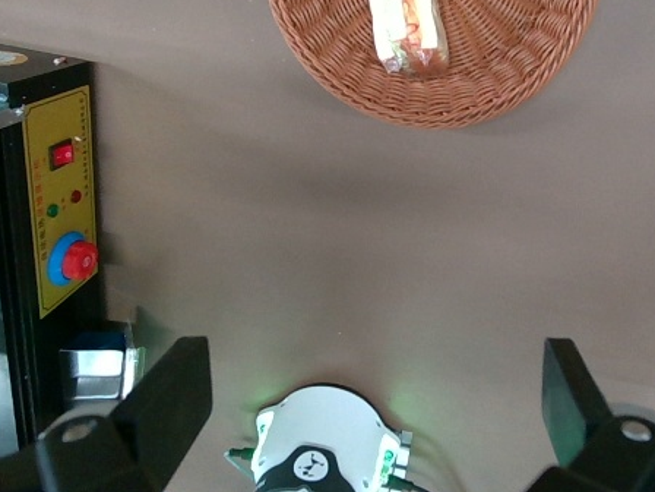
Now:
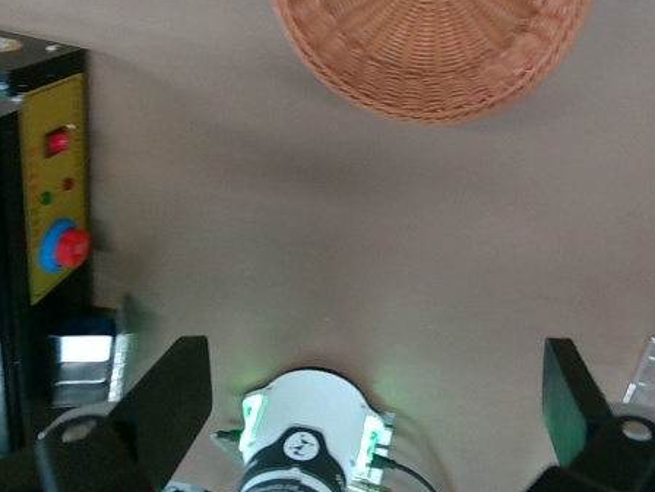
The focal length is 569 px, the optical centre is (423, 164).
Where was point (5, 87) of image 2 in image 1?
[5, 98]
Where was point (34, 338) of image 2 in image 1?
[43, 352]
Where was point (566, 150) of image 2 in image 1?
[582, 153]
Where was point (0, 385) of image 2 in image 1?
[11, 400]
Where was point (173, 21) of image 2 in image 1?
[176, 30]
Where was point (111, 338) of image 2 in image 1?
[122, 353]
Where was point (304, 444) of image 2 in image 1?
[314, 464]
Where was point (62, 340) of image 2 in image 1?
[73, 354]
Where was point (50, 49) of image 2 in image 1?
[56, 62]
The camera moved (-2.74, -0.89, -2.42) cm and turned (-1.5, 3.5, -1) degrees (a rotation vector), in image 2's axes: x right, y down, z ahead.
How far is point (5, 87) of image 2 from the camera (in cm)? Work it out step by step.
Match in image 1: (5, 98)
Lens distortion: small
With the camera's turn undone = (5, 98) rotated by (1.5, -3.5, 1) degrees = (-51, 71)
Disparity in x = -51 - 5 = -56 px
Pixels from centre = -51 - 423 = -474 px
Depth = (focal length * move right - pixels from centre * move ahead) / disparity = (569 * (-2.74) - (-474) * (-2.42)) / (-56) = (-1559.06 - 1147.08) / (-56) = -2706.14 / (-56) = 48.3 cm
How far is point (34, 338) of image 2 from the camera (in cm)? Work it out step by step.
Match in image 1: (43, 352)
Lens distortion: small
With the camera's turn undone = (43, 352) rotated by (1.5, -3.5, 1) degrees = (-9, 336)
Disparity in x = -9 - 34 = -43 px
Pixels from centre = -9 - 423 = -432 px
Depth = (focal length * move right - pixels from centre * move ahead) / disparity = (569 * (-2.74) - (-432) * (-2.42)) / (-43) = (-1559.06 - 1045.44) / (-43) = -2604.5 / (-43) = 60.6 cm
